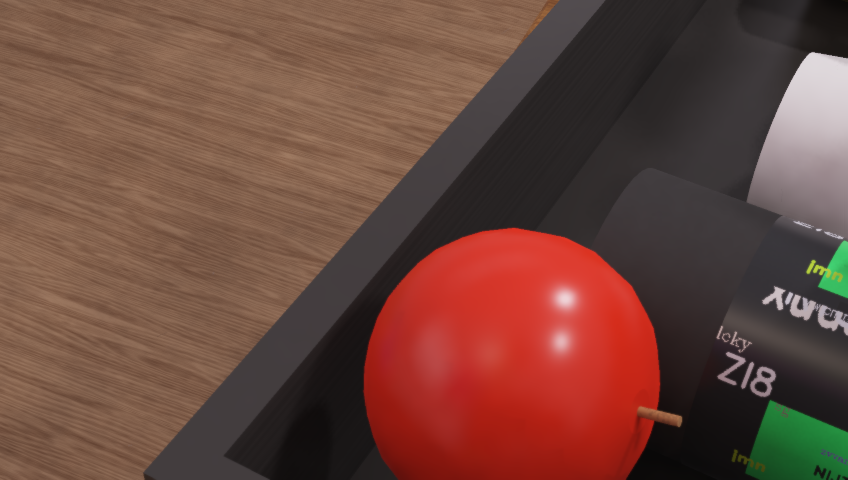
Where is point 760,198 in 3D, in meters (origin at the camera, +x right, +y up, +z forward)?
(0.105, 0.013, 0.420)

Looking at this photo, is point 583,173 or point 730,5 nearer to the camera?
point 583,173

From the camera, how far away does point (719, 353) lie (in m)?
0.349

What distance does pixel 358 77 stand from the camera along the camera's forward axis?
170.2 cm

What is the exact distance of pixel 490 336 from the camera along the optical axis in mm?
300

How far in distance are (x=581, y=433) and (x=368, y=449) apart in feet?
0.370

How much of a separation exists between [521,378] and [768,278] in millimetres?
90

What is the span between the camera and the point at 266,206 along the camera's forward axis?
5.024 ft

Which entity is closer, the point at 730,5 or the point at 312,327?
the point at 312,327

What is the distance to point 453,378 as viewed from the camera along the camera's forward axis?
30.0 centimetres

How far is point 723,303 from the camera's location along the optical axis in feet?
1.152

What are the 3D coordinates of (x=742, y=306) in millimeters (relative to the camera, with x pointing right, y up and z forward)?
(82, -17, 350)

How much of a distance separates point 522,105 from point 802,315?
0.111 m

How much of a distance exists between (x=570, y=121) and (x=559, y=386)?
17.9 centimetres

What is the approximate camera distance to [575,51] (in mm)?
438

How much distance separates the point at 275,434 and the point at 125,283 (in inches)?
45.00

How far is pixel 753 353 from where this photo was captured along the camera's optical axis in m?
0.346

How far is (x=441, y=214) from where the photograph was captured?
1.256ft

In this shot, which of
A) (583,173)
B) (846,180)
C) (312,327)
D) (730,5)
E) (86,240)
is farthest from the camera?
(86,240)

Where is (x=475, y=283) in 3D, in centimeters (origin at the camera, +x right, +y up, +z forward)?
(1.2, -1.0, 30.8)

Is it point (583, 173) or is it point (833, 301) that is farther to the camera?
point (583, 173)

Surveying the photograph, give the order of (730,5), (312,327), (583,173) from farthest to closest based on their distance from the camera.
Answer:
(730,5)
(583,173)
(312,327)

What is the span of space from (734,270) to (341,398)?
0.110 m
